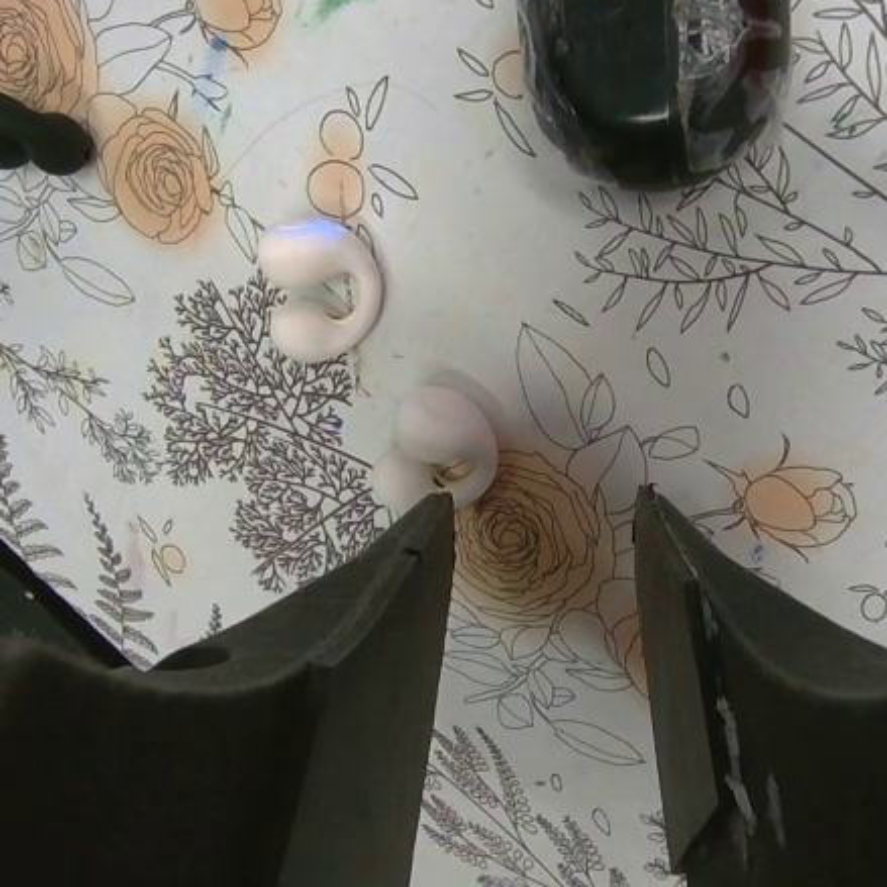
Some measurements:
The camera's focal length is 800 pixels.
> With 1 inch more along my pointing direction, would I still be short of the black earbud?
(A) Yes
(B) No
A
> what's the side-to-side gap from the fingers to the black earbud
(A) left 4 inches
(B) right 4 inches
A
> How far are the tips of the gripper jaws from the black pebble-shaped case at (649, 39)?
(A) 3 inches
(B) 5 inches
A
